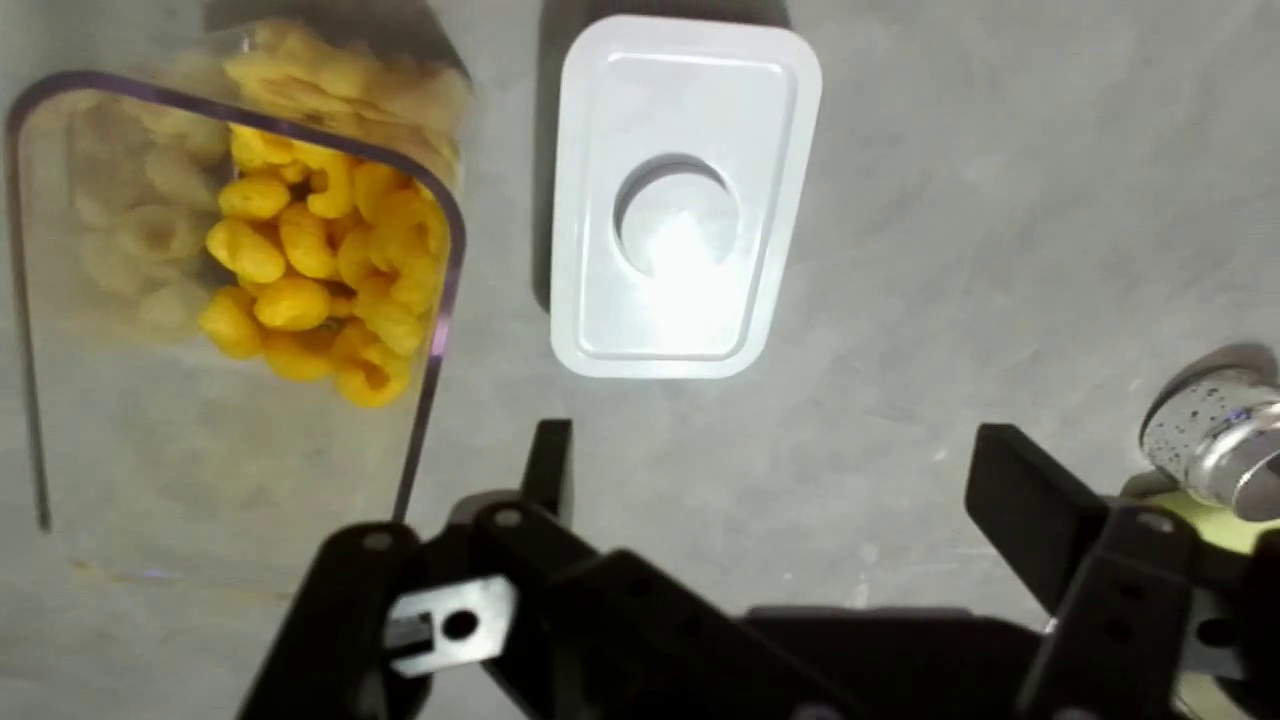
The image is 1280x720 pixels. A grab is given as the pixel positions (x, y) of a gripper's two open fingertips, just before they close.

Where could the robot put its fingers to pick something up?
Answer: [[601, 258], [755, 190]]

